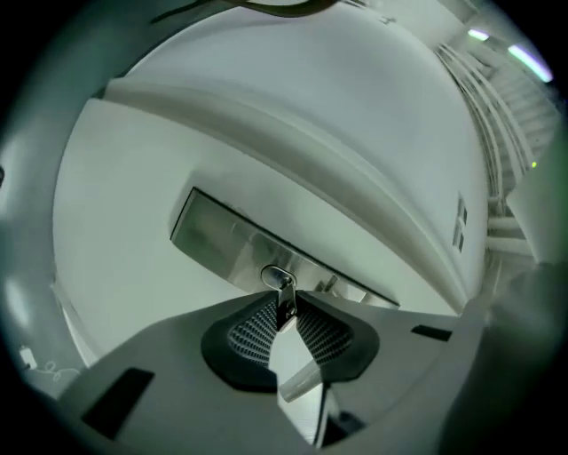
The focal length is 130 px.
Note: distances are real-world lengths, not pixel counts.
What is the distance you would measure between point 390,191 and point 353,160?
86mm

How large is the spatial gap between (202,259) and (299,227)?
4.33 inches

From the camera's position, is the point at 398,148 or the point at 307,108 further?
the point at 398,148

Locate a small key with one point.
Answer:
[286,299]

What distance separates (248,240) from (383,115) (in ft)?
1.288

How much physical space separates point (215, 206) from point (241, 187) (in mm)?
33

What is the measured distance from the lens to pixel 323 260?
0.468 feet

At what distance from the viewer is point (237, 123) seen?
161 millimetres

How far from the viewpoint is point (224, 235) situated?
12.9cm

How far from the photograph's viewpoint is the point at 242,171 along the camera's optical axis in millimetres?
131

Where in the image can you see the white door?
[134,266]

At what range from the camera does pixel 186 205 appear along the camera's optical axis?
4.90 inches

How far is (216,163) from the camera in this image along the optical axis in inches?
5.05

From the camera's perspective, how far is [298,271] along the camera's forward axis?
0.445 ft

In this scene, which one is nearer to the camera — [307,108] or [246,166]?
[246,166]

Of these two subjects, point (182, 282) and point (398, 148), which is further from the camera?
point (398, 148)

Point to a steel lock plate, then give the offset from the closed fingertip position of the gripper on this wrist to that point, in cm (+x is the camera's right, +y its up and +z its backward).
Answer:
[240,240], offset (-5.3, 3.8, -2.1)

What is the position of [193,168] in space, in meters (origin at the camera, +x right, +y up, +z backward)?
(-0.103, 0.064, -0.127)

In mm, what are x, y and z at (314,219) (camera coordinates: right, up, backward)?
(32, 7, -141)

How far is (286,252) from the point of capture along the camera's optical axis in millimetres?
133
